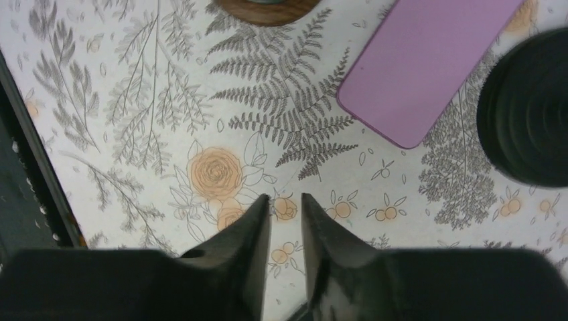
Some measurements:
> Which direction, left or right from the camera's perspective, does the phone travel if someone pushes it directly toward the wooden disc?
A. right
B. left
B.
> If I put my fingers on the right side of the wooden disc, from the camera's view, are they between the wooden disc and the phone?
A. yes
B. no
A.
